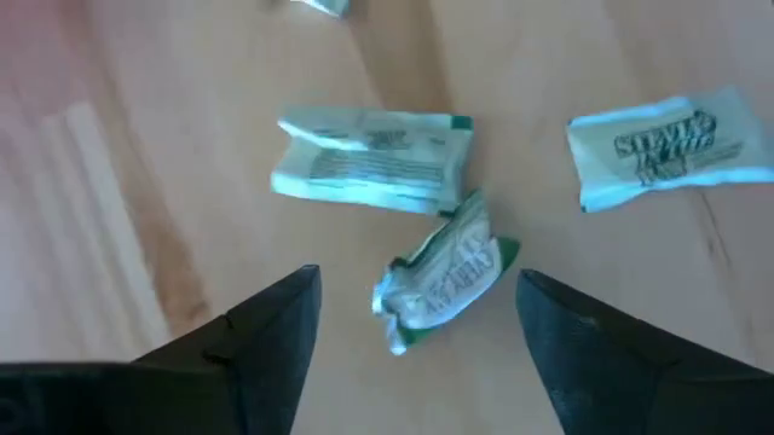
From the fingertips, the distance to the crumpled packet seen at x=446, y=272 comes to 1.3 centimeters.
